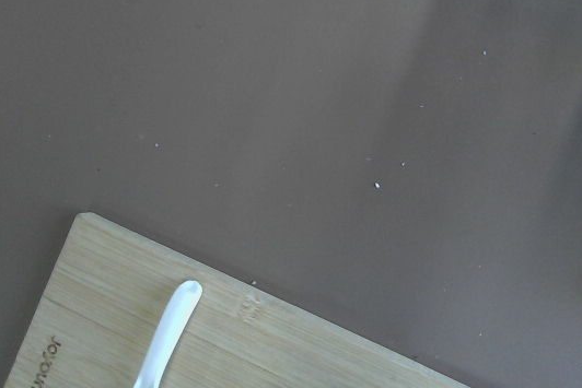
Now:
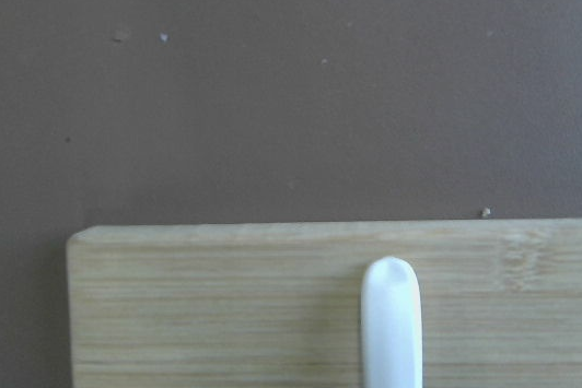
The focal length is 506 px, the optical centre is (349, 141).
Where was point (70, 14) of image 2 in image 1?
[124, 118]
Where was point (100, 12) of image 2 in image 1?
[136, 122]
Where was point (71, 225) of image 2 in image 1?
[82, 208]
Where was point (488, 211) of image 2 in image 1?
[255, 282]
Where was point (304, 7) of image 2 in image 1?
[218, 158]
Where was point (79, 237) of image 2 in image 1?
[82, 215]
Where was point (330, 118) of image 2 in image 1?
[208, 210]
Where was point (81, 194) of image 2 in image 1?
[93, 195]
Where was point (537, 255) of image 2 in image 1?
[255, 308]
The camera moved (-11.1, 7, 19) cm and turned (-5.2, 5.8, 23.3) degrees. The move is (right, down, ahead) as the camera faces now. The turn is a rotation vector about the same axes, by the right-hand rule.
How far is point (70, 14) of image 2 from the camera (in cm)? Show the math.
Same point in image 1: (124, 118)
Lens distortion: small
Corrected for the turn = (124, 118) rotated by (5.2, -5.8, -23.3) degrees = (61, 177)
Parallax in y = 177 − 14 = 163 px
Pixels from centre = 177 − 141 = 36 px
Depth = (focal length × move down − pixels from centre × move ahead) ÷ parallax = (506 × 7 − 36 × 19) ÷ 163 = (3542 − 684) ÷ 163 = 2858 ÷ 163 = 17.5 cm
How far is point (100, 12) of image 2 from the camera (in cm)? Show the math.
Same point in image 1: (136, 122)
Lens distortion: small
Corrected for the turn = (136, 122) rotated by (5.2, -5.8, -23.3) degrees = (75, 176)
Parallax in y = 176 − 12 = 164 px
Pixels from centre = 176 − 141 = 35 px
Depth = (focal length × move down − pixels from centre × move ahead) ÷ parallax = (506 × 7 − 35 × 19) ÷ 164 = (3542 − 665) ÷ 164 = 2877 ÷ 164 = 17.5 cm
